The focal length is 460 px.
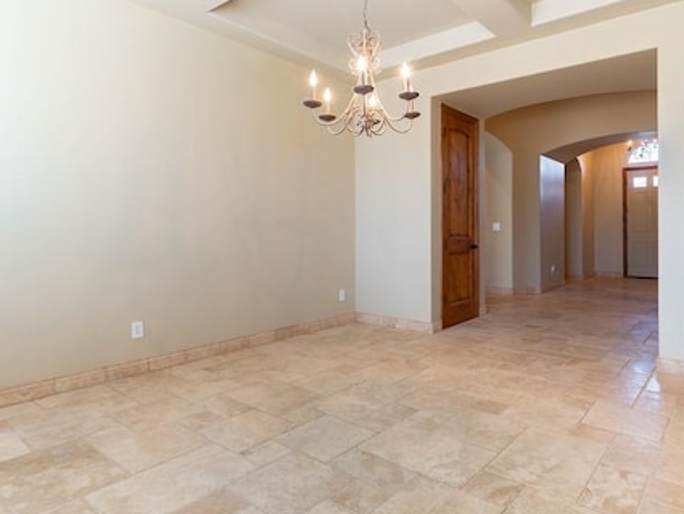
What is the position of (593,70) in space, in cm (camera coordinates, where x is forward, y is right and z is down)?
(377, 223, -165)

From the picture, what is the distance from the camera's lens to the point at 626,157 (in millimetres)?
9524

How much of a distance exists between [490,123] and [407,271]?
136 inches

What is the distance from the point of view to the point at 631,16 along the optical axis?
3.35 m

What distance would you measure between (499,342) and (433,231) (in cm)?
135

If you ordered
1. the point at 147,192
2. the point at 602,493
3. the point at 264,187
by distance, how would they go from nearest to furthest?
the point at 602,493 → the point at 147,192 → the point at 264,187

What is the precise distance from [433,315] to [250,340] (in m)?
1.94

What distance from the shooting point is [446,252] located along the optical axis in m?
5.19

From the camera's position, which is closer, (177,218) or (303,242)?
(177,218)

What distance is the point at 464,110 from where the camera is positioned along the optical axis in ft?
17.5

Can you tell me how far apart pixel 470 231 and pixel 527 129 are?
9.31 feet

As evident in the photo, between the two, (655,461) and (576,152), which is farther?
(576,152)

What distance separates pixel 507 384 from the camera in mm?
3288

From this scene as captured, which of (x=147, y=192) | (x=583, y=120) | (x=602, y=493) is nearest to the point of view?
(x=602, y=493)

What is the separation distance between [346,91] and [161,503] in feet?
14.7

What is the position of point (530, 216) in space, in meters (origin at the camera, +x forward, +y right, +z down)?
(7.36, 3.18, -0.68)

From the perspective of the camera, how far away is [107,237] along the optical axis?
359 cm

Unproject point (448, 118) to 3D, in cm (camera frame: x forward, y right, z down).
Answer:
(514, 125, -161)

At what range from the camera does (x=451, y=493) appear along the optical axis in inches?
77.6

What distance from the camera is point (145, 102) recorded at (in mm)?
3735

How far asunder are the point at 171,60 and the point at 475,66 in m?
2.81

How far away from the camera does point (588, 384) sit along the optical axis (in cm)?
321

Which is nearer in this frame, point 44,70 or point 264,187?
point 44,70
